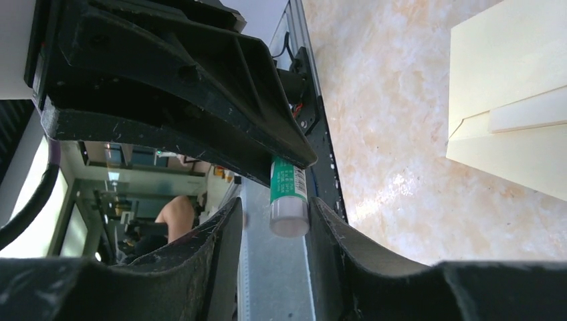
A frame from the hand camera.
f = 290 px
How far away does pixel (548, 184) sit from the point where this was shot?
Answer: approximately 7.4 inches
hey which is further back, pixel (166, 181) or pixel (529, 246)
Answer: pixel (166, 181)
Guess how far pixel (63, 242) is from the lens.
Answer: approximately 175.3 inches
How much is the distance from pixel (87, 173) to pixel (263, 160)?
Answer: approximately 222.9 inches
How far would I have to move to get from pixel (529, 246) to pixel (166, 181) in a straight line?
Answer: approximately 222.5 inches
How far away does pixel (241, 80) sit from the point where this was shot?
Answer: approximately 6.0 inches
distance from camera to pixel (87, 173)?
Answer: approximately 188.7 inches
